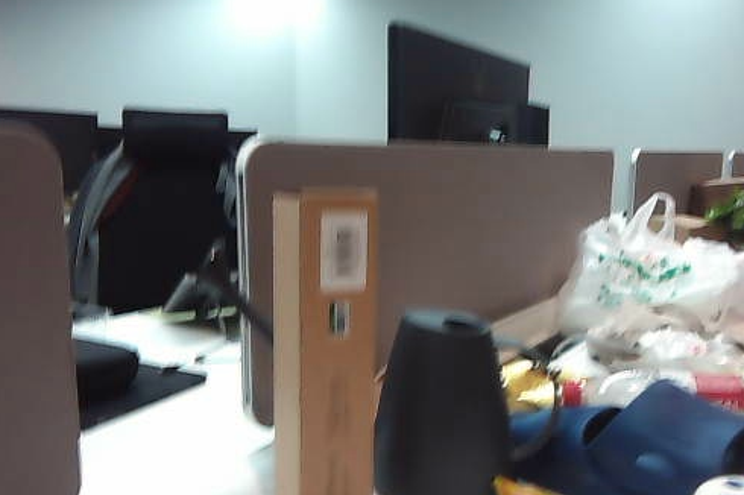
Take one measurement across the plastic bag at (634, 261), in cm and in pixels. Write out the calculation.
Actual size: about 27.6 cm
Endpoints: (575, 265), (734, 255)
Size in the image = sqrt((734 - 575)^2 + (265 - 255)^2) = 159 px
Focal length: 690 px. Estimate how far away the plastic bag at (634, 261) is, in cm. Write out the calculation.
Distance from the camera = focal length * actual size / size in the image = 690 * 27.6 / 159 = 119.8 cm
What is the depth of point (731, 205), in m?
1.451
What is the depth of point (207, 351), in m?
1.170
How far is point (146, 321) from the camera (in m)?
1.364
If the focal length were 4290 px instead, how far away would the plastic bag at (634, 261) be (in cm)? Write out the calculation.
Distance from the camera = focal length * actual size / size in the image = 4290 * 27.6 / 159 = 744.7 cm
